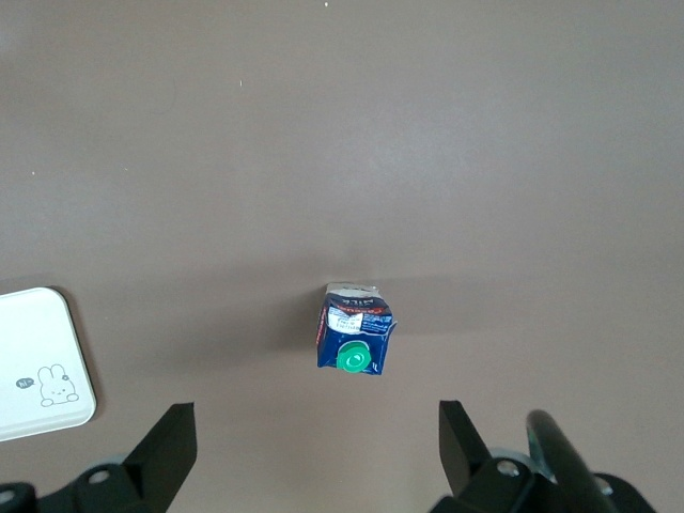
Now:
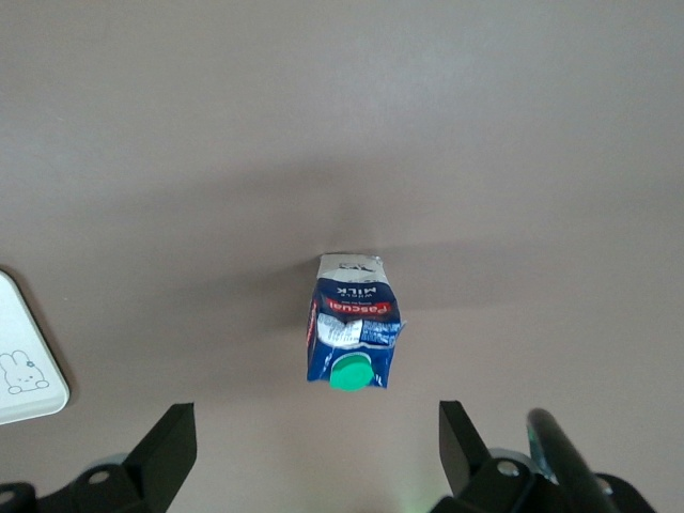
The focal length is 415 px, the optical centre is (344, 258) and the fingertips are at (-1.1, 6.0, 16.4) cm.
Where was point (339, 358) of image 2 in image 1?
[344, 343]
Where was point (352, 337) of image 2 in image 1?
[354, 326]
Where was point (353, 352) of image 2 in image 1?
[355, 339]
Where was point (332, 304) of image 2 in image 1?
[339, 306]
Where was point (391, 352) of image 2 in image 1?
[385, 341]
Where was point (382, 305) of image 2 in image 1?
[377, 309]
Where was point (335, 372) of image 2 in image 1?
[340, 354]
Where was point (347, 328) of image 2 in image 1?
[351, 318]
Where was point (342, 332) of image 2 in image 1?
[347, 321]
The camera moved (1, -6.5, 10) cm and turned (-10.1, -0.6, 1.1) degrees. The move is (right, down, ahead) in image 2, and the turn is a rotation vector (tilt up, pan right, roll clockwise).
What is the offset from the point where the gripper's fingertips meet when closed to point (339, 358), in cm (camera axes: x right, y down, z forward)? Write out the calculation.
Same point in image 1: (344, 343)
Lens distortion: small
Corrected for the turn = (344, 343) rotated by (10.1, 0.6, -1.1) degrees = (349, 269)
Disparity in y = 269 - 358 = -89 px
Pixels from centre = 269 - 258 = 11 px
Depth = (focal length * move down - pixels from centre * move ahead) / disparity = (415 * (-6.5) - 11 * 10) / (-89) = (-2697.5 - 110) / (-89) = -2807.5 / (-89) = 31.5 cm
Right of the camera = (x - centre x) * depth / focal length = (339 - 344) * 31.5 / 415 = -0.4 cm
Down from the camera = (y - centre y) * depth / focal length = (358 - 258) * 31.5 / 415 = 7.6 cm
From the fingertips = (right, down, depth) - fingertips = (-0.4, 7.6, 31.5) - (-1.1, 6.0, 16.4) = (0.7, 1.6, 15.1) cm
Between the fingers? no
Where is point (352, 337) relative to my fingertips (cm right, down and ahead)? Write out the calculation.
Same point in image 1: (354, 326)
Lens distortion: small
Corrected for the turn = (354, 326) rotated by (10.1, 0.6, -1.1) degrees = (359, 252)
Disparity in y = 252 - 337 = -85 px
Pixels from centre = 252 - 258 = -6 px
Depth = (focal length * move down - pixels from centre * move ahead) / disparity = (415 * (-6.5) - (-6) * 10) / (-85) = (-2697.5 - (-60)) / (-85) = -2637.5 / (-85) = 31.0 cm
Right of the camera = (x - centre x) * depth / focal length = (352 - 344) * 31.0 / 415 = 0.6 cm
Down from the camera = (y - centre y) * depth / focal length = (337 - 258) * 31.0 / 415 = 5.9 cm
From the fingertips = (right, down, depth) - fingertips = (0.6, 5.9, 31.0) - (-1.1, 6.0, 16.4) = (1.7, -0.1, 14.6) cm
Between the fingers? no
